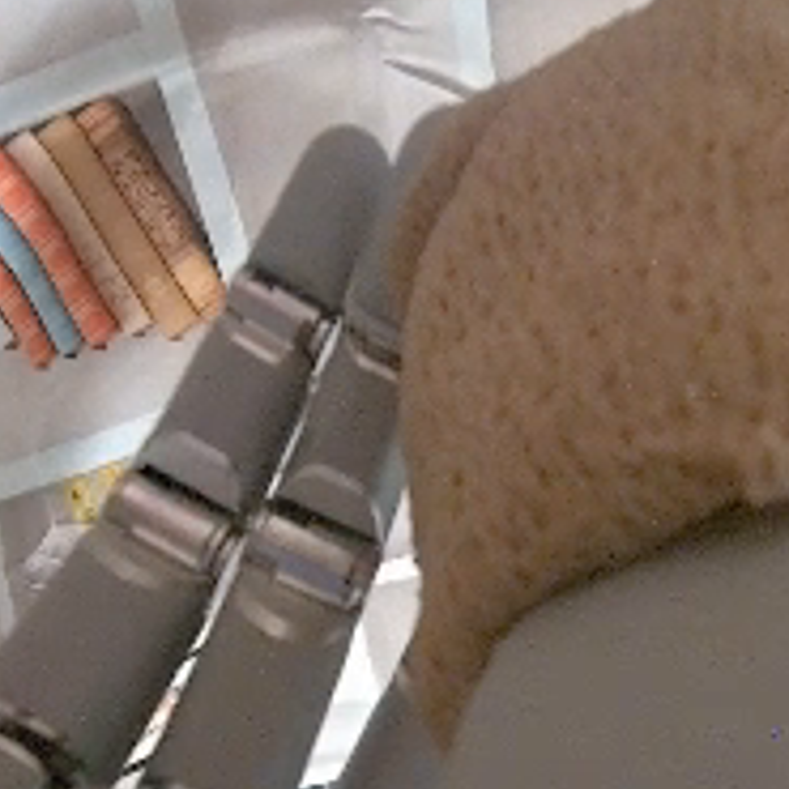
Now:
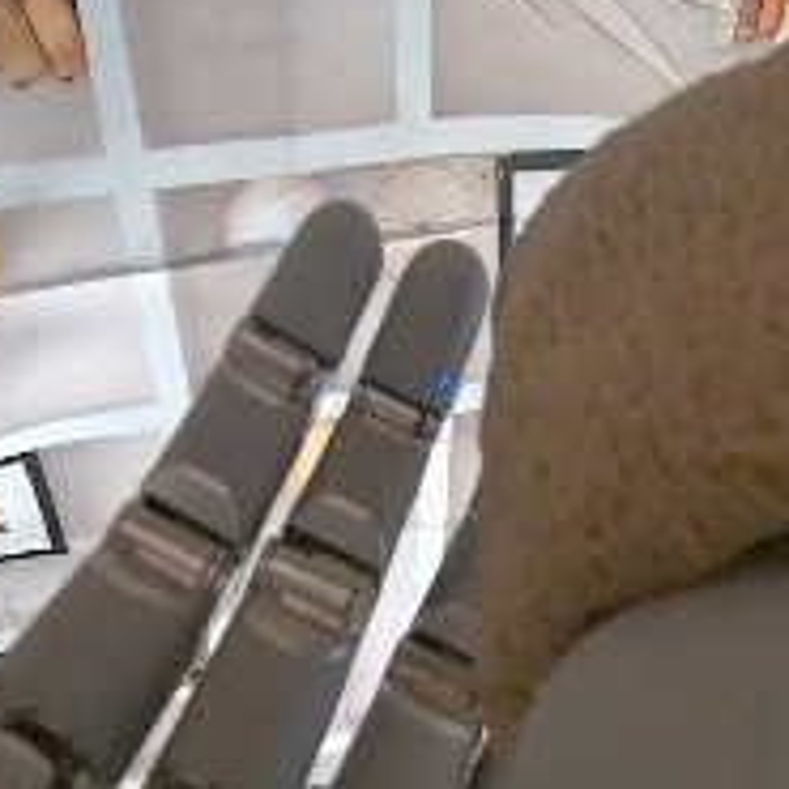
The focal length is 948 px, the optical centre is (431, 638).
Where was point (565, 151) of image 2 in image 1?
hidden
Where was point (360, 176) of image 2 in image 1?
hidden
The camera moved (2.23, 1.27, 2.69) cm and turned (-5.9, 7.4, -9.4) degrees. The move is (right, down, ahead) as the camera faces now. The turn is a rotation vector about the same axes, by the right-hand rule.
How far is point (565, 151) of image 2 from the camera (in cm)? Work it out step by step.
Match in image 1: hidden, so can't triangulate
Depth: about 52.6 cm
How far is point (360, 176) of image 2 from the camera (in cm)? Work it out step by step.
Match in image 1: hidden, so can't triangulate
Depth: about 50.2 cm
